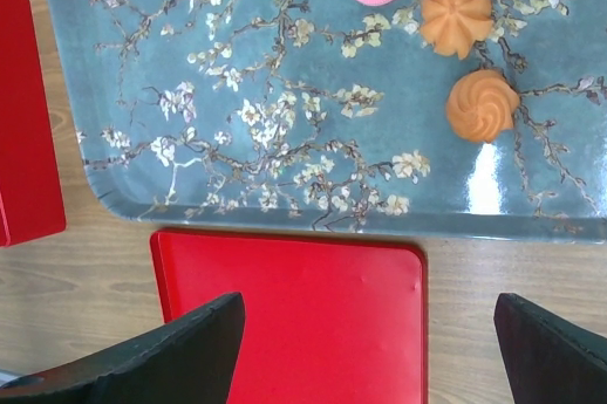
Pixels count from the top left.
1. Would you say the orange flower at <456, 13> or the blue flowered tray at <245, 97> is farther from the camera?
The blue flowered tray
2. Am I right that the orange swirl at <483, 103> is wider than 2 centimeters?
Yep
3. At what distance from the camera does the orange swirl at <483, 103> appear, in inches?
10.3 inches
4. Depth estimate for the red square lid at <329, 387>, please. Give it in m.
0.386 meters
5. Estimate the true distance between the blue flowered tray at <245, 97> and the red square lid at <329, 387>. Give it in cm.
24.1 centimeters
